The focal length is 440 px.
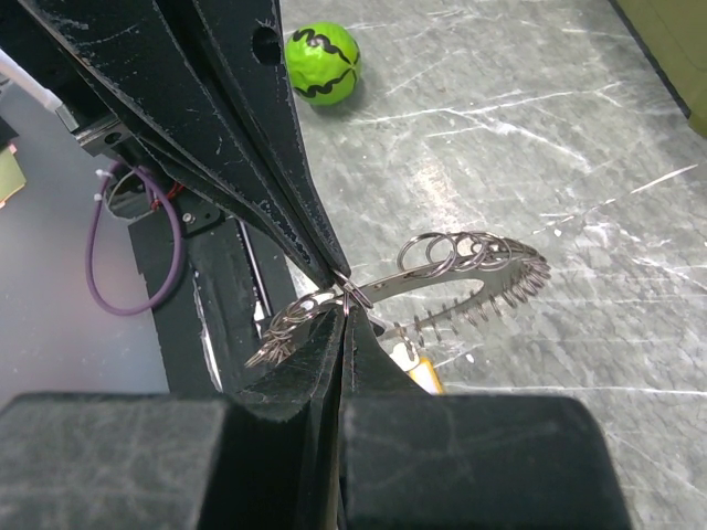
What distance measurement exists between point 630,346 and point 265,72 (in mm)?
378

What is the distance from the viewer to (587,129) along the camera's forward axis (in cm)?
42.5

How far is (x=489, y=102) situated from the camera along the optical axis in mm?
455

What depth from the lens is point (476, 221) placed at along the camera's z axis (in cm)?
42.3

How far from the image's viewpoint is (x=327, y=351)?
0.102 metres

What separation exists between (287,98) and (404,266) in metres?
0.318

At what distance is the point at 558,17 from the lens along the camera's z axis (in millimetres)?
466

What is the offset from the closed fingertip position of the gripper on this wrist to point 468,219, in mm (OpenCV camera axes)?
(110, -61, 276)

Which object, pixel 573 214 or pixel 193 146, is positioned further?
pixel 573 214

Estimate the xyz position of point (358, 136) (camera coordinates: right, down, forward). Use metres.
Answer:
(-0.004, -0.139, 0.477)

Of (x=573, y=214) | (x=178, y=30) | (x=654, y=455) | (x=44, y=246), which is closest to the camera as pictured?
(x=178, y=30)

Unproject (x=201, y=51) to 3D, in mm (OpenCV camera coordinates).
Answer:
(-38, -51, 103)

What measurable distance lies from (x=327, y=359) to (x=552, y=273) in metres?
0.350

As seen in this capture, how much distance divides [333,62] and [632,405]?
16.15 inches

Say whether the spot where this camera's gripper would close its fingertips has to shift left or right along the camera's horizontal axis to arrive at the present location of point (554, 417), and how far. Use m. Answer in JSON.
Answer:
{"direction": "right", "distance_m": 0.020}

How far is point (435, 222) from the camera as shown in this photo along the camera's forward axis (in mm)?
431

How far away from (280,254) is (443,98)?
0.243 metres

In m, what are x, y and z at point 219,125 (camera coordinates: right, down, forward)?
(-0.036, -0.035, 0.109)

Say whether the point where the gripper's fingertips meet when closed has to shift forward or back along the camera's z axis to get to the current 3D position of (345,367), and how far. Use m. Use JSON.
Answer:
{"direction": "back", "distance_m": 0.056}

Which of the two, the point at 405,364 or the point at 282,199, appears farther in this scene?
the point at 405,364

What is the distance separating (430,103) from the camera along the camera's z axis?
47.0 centimetres

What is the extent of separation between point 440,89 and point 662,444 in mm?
389

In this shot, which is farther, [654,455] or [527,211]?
[527,211]

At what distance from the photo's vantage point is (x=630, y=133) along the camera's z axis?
16.32 inches

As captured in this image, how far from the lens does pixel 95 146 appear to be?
14.8 cm

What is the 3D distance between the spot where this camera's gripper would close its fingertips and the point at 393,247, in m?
0.289

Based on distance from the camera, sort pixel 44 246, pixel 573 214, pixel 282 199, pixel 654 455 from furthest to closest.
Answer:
1. pixel 44 246
2. pixel 573 214
3. pixel 654 455
4. pixel 282 199
